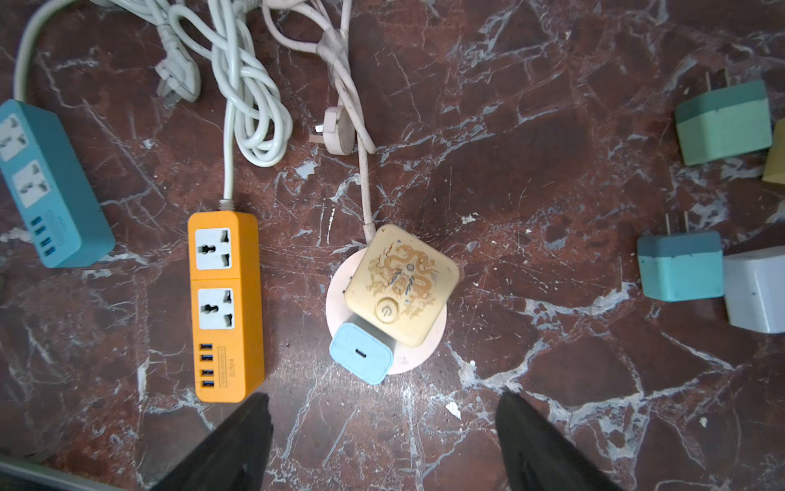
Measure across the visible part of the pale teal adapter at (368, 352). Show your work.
Physical span ≈ 4.3 cm
Opposite edges: (337, 331), (390, 367)
Span in pixels = √((390 − 337)² + (367 − 331)²) = 64 px
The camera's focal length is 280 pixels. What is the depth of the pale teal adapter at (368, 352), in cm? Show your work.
Depth = focal length × physical span / span in pixels = 280 × 4.3 / 64 = 18.8 cm
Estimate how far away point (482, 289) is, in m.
0.246
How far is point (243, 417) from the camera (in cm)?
8.0
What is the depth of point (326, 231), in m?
0.264
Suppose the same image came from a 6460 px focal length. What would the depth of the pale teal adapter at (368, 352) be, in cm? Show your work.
Depth = focal length × physical span / span in pixels = 6460 × 4.3 / 64 = 434.0 cm
